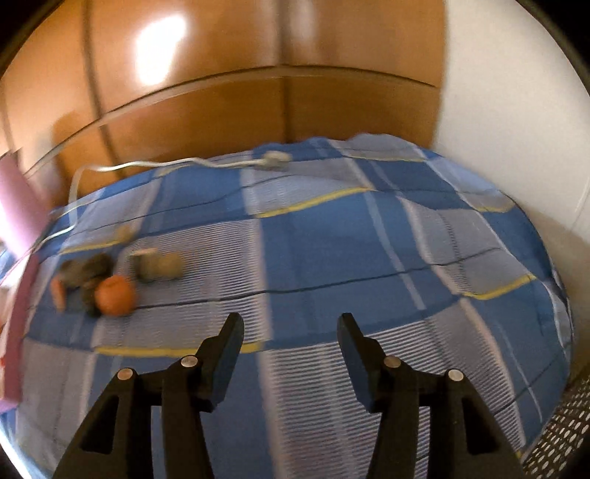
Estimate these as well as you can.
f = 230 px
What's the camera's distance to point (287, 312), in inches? approx. 6.9 inches
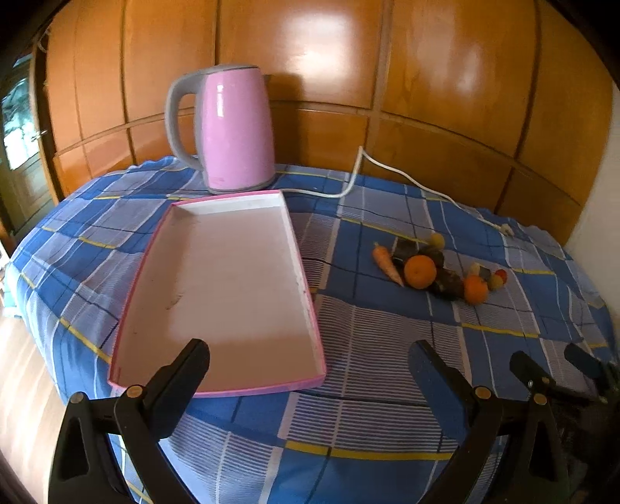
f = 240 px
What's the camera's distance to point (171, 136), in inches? approx. 12.1 inches
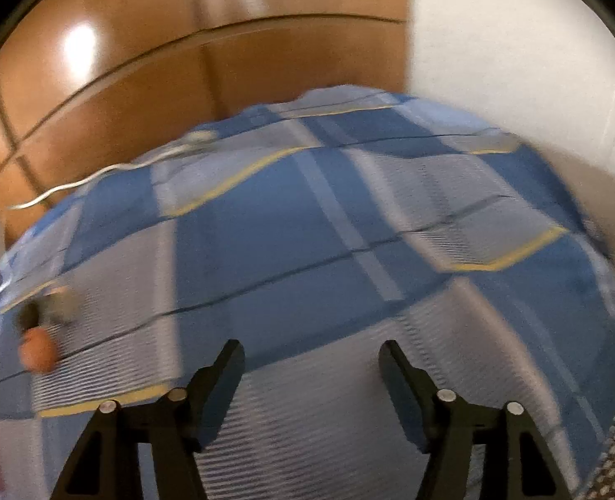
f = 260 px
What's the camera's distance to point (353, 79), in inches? approx. 16.0 inches
